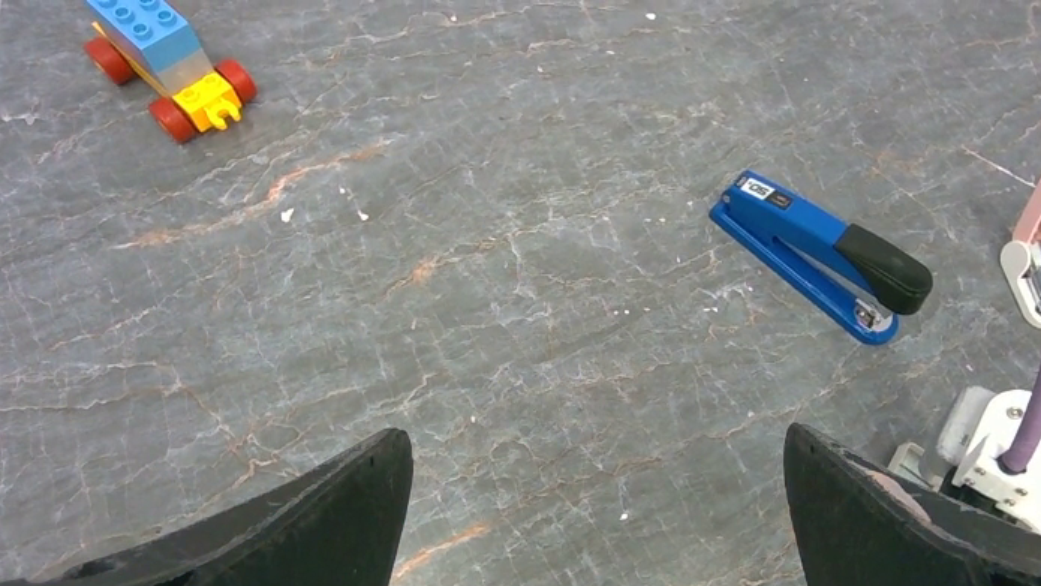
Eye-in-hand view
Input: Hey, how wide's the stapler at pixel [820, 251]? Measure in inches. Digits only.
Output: 2.2
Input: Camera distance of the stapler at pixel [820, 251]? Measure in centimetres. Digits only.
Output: 41.9
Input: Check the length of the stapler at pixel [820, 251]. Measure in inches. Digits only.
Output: 5.5
